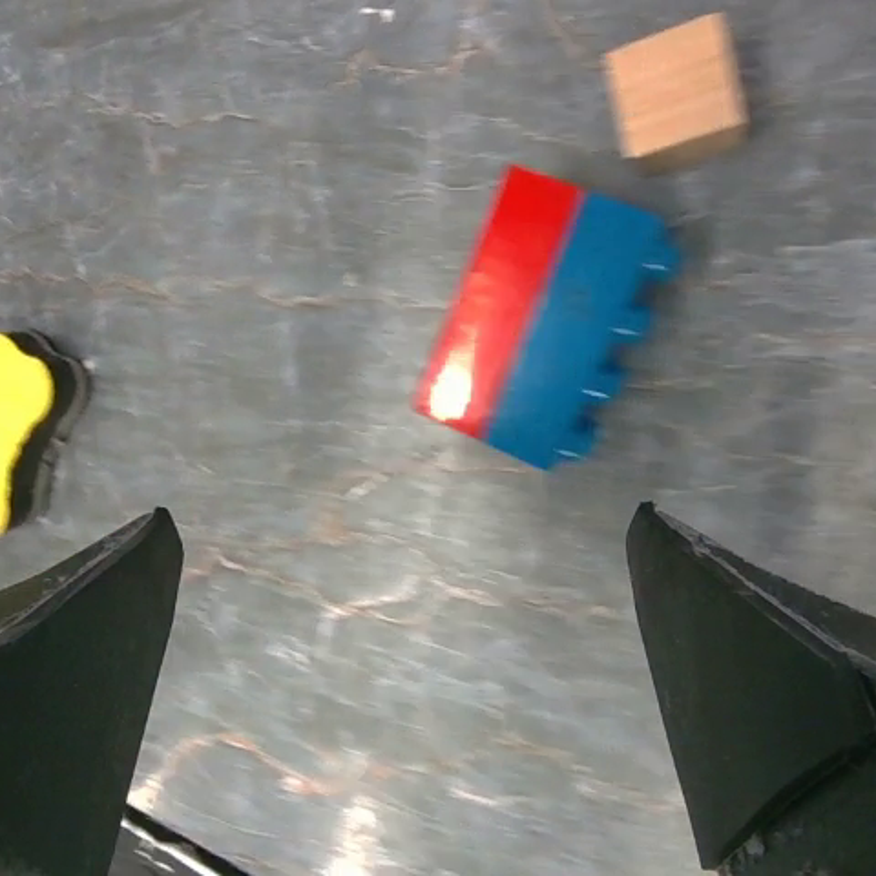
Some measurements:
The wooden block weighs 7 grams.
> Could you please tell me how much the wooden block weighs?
7 grams
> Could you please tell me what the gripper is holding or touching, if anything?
Nothing; the jaws are empty
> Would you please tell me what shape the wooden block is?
The wooden block is shaped like a cube.
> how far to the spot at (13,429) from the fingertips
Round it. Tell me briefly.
Distance from the fingertips to the spot at (13,429): 7 in.
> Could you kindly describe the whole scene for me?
Two dark gripper jaws are open above a grey, stone-like surface with brownish veins. Ahead of them are toy bricks in red and blue, with a light wooden block nearby. A yellow and black object is partly visible at the left edge, and something dark and shiny shows at the bottom left.
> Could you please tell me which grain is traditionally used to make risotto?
Rice
